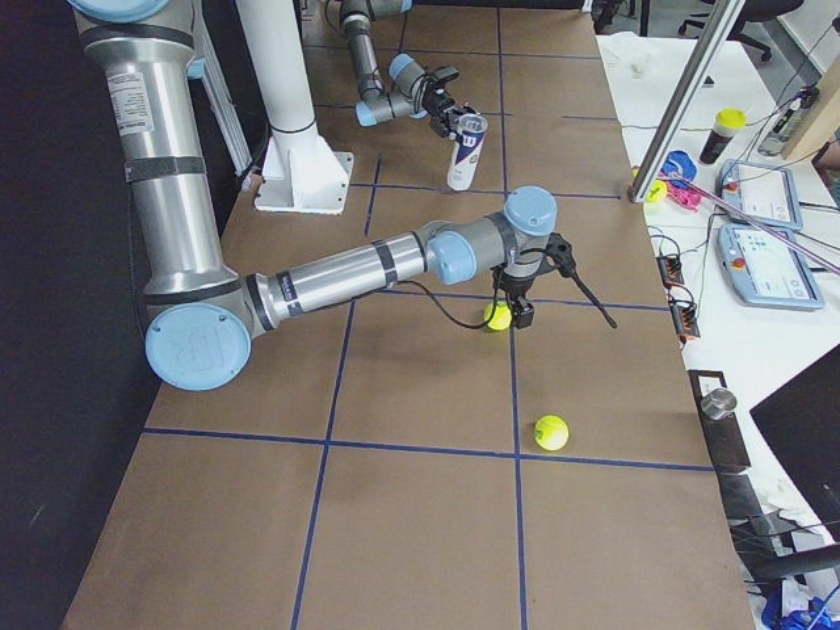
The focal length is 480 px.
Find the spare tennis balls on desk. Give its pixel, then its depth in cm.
(656, 193), 155.1 cm
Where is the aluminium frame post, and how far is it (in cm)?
(719, 24), 102.4 cm
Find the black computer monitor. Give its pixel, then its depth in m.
(801, 423), 0.886 m
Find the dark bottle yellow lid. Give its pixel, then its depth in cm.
(729, 120), 156.0 cm
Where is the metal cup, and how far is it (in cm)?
(715, 404), 107.9 cm
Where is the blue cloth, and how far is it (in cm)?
(679, 167), 167.2 cm
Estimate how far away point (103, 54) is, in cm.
52.7
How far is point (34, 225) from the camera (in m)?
0.793
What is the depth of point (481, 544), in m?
0.911
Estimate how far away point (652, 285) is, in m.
1.263
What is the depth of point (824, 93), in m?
1.547
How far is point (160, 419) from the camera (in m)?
1.050
